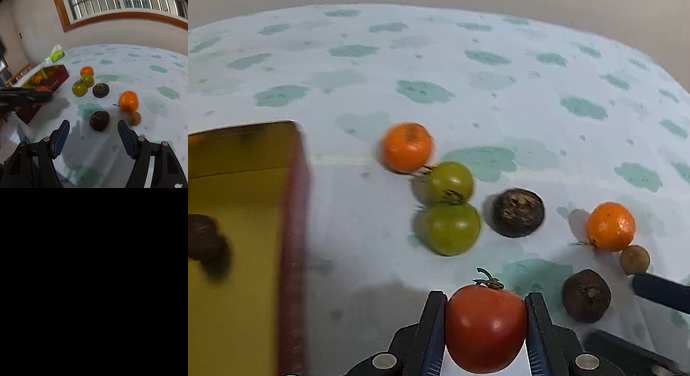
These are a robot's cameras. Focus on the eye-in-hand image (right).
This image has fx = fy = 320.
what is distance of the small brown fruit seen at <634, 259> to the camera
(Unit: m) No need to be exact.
About 0.23 m from the camera.
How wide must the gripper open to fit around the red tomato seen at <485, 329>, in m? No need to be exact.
Approximately 0.03 m.
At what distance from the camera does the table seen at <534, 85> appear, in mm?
About 389 mm.
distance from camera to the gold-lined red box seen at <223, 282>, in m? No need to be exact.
I'd estimate 0.16 m.
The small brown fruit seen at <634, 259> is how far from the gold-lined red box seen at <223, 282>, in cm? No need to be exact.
Estimated: 30 cm.
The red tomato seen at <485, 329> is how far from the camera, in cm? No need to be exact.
I'd say 10 cm.
